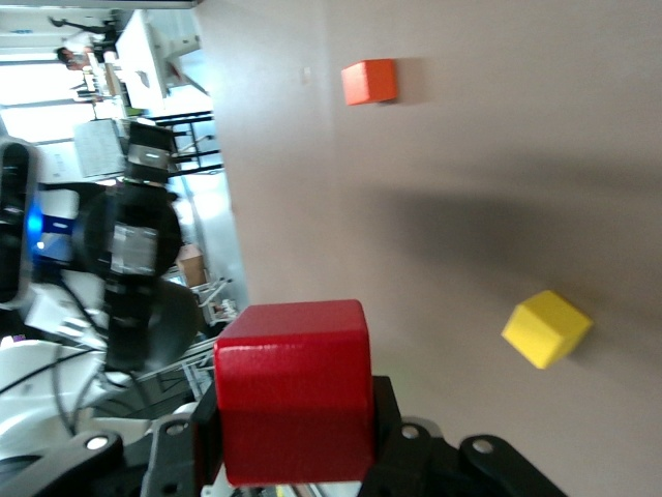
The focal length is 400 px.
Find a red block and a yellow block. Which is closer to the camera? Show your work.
Red block: pixel (293, 361), depth ≈ 12.6 cm
Yellow block: pixel (545, 328), depth ≈ 36.2 cm
Depths: 12.6 < 36.2
Answer: red block
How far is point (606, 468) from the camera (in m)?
0.405
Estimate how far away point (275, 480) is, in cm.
12.8
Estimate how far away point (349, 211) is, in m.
0.715
